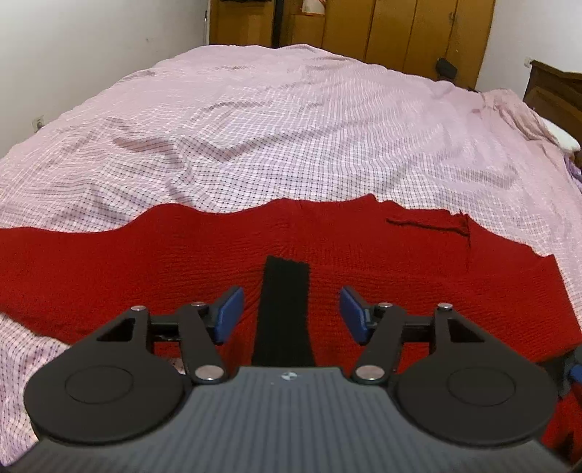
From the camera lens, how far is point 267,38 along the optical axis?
8.391ft

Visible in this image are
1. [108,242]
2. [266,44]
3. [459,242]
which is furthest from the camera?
[266,44]

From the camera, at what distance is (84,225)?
26.1cm

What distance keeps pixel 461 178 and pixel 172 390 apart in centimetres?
50.4

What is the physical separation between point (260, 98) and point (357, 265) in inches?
18.39

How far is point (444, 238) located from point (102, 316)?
370 mm

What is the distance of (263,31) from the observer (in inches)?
99.10

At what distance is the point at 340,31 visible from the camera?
2.098 meters

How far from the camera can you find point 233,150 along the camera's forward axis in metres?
0.376

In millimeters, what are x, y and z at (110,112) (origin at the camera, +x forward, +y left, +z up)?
(479, 409, 266)

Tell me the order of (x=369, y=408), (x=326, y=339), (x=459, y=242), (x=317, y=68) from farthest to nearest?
(x=317, y=68)
(x=459, y=242)
(x=326, y=339)
(x=369, y=408)

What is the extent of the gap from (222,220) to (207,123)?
25.1cm

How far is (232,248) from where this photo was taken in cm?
24.8

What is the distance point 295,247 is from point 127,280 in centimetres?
15.9

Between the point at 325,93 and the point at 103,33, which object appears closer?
the point at 325,93

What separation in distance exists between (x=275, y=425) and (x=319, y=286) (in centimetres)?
17.9

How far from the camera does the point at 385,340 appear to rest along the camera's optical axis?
0.254 feet

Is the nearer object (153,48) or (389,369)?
(389,369)

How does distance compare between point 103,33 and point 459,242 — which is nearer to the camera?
point 459,242

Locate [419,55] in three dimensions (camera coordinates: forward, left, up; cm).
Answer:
(207.2, -126.5, 171.7)

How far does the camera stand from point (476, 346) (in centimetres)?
6.3

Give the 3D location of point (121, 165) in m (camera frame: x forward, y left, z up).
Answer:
(0.327, 0.241, 0.091)

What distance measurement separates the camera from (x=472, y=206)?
0.362 meters
